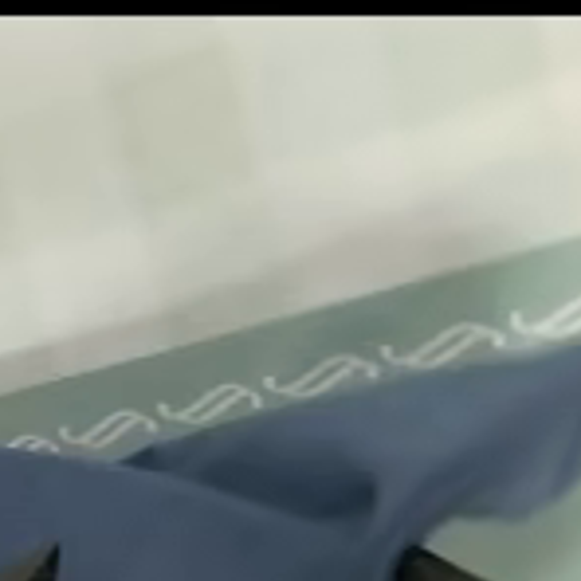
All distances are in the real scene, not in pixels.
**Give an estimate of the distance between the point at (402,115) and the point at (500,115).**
2.6 centimetres or so.

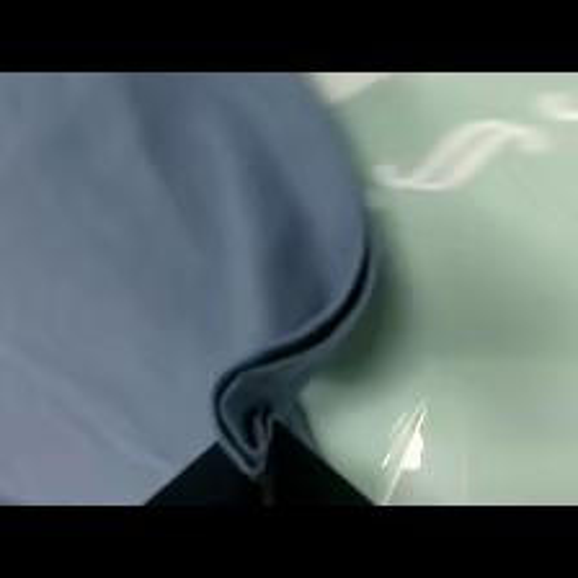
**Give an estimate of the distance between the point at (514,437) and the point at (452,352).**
2.9 centimetres or so.

